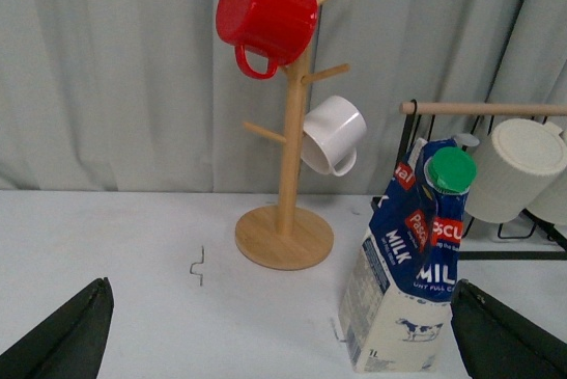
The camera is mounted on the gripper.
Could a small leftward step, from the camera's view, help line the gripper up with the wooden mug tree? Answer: no
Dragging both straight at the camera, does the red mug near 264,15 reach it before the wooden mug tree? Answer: yes
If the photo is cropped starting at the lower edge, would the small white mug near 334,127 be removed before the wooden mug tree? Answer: no
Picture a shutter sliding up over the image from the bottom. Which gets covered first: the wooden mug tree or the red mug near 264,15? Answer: the wooden mug tree
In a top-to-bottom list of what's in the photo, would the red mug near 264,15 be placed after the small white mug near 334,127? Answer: no
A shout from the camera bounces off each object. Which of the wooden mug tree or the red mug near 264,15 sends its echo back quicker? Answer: the red mug
